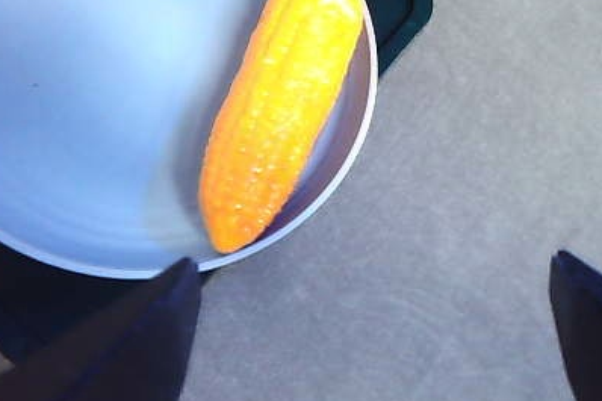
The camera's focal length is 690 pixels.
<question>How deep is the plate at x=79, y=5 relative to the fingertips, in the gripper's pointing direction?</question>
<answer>22.1 cm</answer>
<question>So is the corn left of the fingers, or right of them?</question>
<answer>Left</answer>
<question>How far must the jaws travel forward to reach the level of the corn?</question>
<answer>16.9 cm</answer>
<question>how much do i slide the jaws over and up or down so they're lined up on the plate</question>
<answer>Left: 14.3 cm, up: 0.2 cm</answer>
